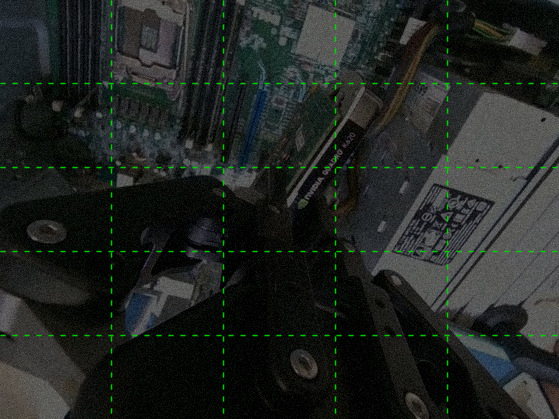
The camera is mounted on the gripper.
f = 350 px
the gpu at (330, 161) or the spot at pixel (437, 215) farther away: The spot at pixel (437, 215)
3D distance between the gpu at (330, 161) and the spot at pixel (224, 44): 10 inches
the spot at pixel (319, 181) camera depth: 5 inches
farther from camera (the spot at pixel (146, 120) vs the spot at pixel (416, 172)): The spot at pixel (146, 120)
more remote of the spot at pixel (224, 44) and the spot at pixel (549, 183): The spot at pixel (549, 183)
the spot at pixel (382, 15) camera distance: 12 inches
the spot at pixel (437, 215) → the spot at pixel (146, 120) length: 12 inches
